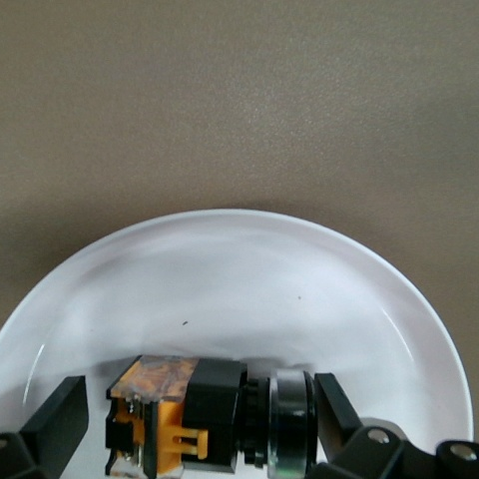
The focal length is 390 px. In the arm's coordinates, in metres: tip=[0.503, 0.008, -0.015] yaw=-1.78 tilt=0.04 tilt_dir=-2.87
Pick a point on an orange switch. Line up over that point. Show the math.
Orange switch: at (205, 420)
Spot straight below the gripper: (200, 381)
Offset right in the picture ~ 0.003 m
Offset up in the picture ~ 0.010 m (measured parallel to the ground, though from here the point appears below the landing spot)
Picture right, in the arm's axes = (cos(yaw), sin(yaw)) = (cos(-1.78), sin(-1.78)) = (-0.208, -0.978)
Picture up, in the arm's axes = (-sin(yaw), cos(yaw)) = (0.978, -0.208)
Move = offset right * picture right + offset up * picture up = 0.003 * (-0.208, -0.978) + 0.010 * (0.978, -0.208) = (0.009, -0.005) m
Target = tip + move = (0.503, 0.008) + (0.009, -0.005) = (0.512, 0.003) m
Distance to move = sqrt(0.009**2 + (-0.005)**2) = 0.010 m
Lined up before moving (within 0.02 m)? 0.010 < 0.02, so yes
